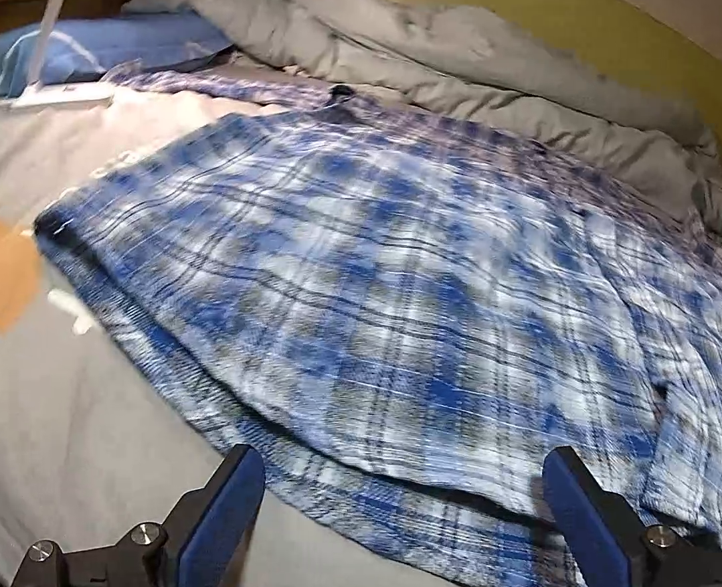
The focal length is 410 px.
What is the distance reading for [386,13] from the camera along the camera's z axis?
0.706 m

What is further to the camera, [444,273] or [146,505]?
[444,273]

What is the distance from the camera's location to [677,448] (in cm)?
11.6

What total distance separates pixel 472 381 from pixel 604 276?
159mm

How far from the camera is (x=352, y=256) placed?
0.164 metres

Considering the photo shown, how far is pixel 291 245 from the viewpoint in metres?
0.161

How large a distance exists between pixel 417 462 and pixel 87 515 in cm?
8.6

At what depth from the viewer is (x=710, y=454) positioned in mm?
115

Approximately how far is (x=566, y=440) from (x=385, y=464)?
62 mm

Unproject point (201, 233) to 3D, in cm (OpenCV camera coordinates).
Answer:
(-6.4, -2.5, 15.6)

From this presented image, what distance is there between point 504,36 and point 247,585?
37.45 inches

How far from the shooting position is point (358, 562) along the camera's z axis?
0.083m

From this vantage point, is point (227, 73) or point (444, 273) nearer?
point (444, 273)

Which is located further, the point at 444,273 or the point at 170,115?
the point at 170,115

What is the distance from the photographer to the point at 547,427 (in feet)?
0.382

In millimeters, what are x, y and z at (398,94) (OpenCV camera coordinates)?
(65, -394, 744)

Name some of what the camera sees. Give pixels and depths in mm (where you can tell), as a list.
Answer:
- shirt [417,303]: 149 mm
- grey bed sheet [36,424]
- rumpled grey duvet [417,55]: 723 mm

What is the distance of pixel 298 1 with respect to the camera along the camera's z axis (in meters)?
0.751
